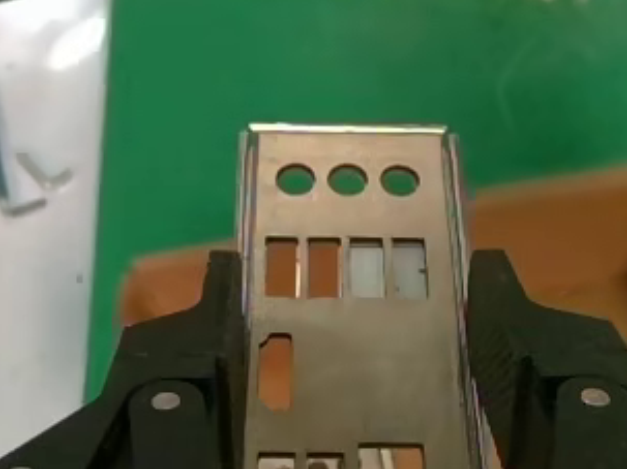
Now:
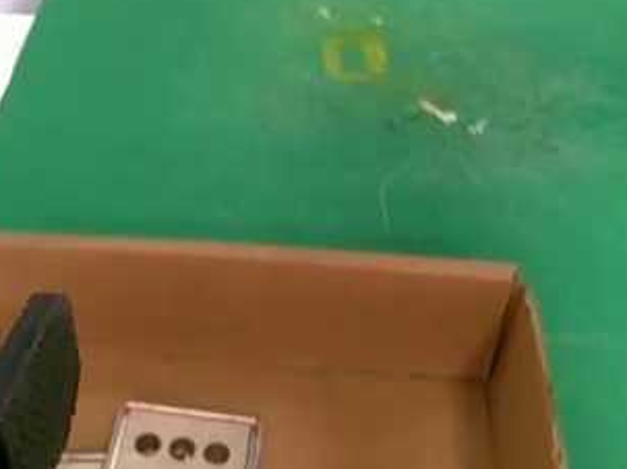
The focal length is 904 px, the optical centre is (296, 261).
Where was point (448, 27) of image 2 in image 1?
out of view
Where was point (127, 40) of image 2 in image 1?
out of view
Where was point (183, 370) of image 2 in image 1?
hidden
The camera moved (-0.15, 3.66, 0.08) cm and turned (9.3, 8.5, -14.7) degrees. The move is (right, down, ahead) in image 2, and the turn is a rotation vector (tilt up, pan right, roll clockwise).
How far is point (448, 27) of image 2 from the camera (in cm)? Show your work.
Match in image 1: out of view, so can't triangulate
Estimated depth ≈ 45.6 cm
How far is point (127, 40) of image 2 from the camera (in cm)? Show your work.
Match in image 1: out of view, so can't triangulate
Estimated depth ≈ 43.8 cm
